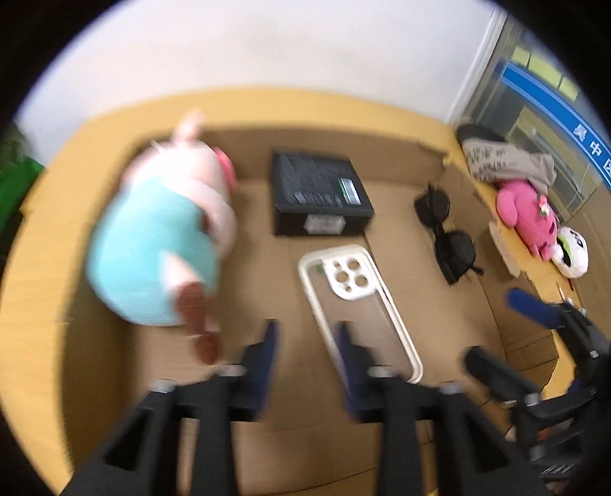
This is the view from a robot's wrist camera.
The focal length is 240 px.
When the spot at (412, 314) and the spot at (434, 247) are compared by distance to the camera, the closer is the spot at (412, 314).
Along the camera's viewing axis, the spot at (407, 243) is 10.3 inches out.
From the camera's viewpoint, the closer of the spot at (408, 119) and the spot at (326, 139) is the spot at (326, 139).
